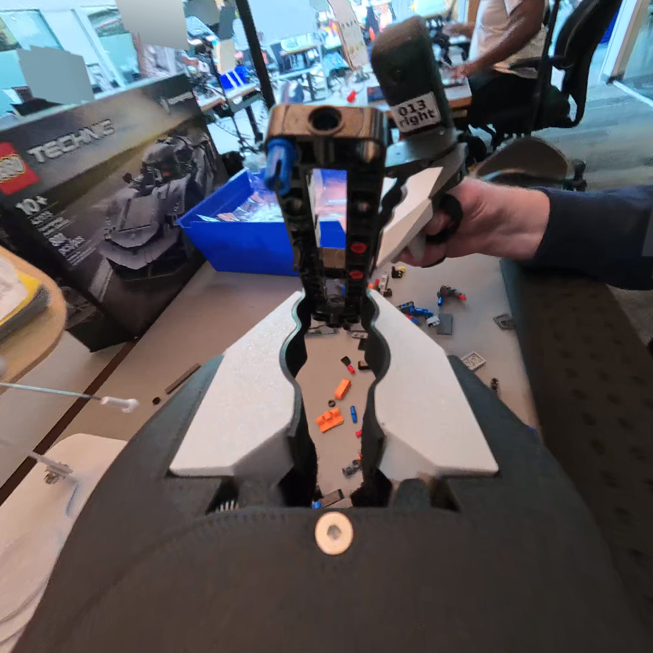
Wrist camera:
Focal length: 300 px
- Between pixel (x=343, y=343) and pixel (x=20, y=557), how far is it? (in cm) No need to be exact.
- Around 34 centimetres.
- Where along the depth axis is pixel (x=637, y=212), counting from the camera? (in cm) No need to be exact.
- Around 29 centimetres.
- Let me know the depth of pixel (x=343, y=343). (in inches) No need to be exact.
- Around 14 inches.
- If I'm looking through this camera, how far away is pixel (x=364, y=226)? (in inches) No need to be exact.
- Around 3 inches.
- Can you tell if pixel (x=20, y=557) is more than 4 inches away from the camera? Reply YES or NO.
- YES.
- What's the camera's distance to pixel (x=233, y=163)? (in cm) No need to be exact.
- Around 165 centimetres.
